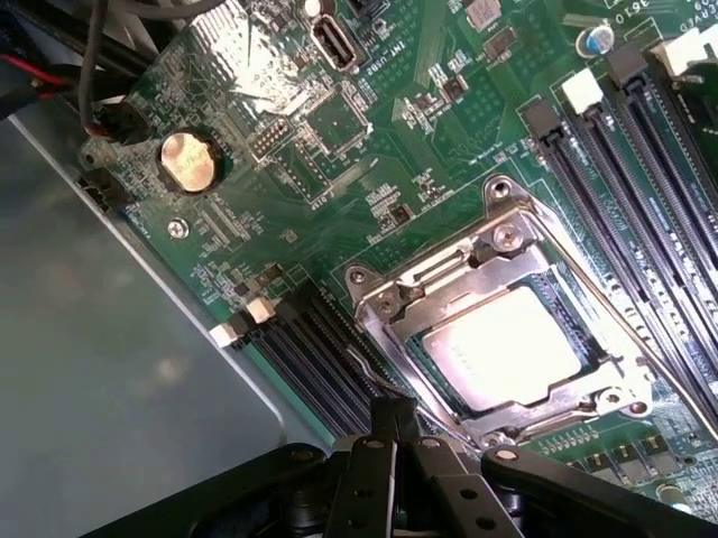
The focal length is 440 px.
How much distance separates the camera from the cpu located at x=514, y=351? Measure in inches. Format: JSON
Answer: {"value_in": 5.9}
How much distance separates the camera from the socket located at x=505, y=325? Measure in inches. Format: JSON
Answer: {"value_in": 5.8}
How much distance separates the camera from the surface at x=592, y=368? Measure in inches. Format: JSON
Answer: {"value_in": 5.9}
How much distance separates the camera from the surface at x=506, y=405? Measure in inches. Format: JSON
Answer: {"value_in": 6.4}
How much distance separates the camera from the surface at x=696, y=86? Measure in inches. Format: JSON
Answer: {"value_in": 3.9}
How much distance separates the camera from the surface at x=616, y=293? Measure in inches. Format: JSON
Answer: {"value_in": 5.5}
